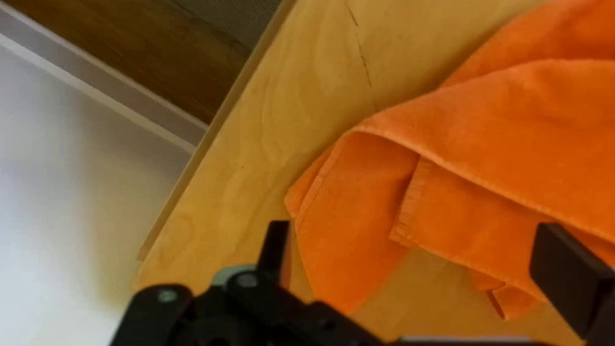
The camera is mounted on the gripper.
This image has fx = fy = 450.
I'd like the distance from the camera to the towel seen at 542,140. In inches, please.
About 13.2 inches.
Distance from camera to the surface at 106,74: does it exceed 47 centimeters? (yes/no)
Yes.
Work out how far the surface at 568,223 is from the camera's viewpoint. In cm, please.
The surface at 568,223 sits about 37.2 centimeters away.
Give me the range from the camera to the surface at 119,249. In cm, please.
Roughly 61.2 centimeters from the viewpoint.
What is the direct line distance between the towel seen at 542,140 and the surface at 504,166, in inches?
About 1.3 inches, straight-line.
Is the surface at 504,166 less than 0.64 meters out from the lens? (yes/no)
Yes.
